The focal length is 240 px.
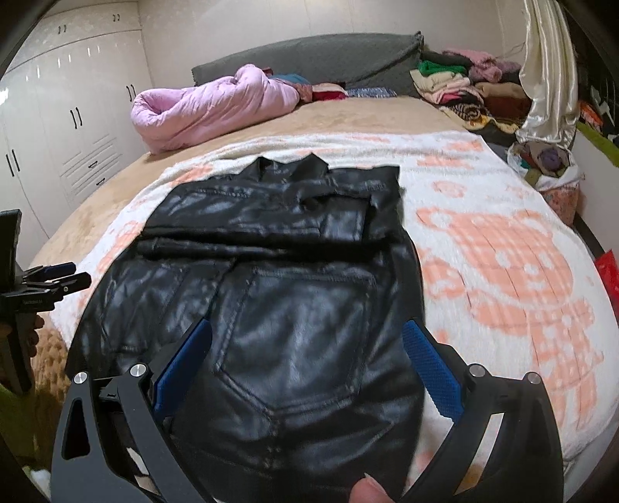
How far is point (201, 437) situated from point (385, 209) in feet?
1.079

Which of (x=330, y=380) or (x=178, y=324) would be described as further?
(x=178, y=324)

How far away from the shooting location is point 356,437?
131 mm

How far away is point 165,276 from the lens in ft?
0.901

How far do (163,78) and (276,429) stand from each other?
322.7cm

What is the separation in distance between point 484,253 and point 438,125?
30.33 inches

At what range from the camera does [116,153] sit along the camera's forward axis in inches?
66.62

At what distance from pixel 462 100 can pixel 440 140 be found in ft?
3.358

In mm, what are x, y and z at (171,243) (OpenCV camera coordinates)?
(-208, -16, 318)

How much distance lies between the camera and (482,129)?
1068mm

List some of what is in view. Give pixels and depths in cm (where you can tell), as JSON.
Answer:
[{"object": "pale wall", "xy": [231, 23]}, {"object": "bed", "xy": [349, 116], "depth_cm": 93.8}, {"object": "grey headboard", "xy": [309, 54], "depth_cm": 148.7}, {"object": "cream satin curtain", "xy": [549, 78]}]

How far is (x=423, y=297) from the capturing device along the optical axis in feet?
0.712

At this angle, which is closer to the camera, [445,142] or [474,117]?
[445,142]

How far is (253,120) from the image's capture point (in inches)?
41.04

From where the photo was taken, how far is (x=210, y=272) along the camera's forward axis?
0.271 m

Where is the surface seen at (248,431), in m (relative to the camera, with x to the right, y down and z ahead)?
(-0.047, 0.141, 0.146)

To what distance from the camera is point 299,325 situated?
0.688 feet

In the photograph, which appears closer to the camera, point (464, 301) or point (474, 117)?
point (464, 301)
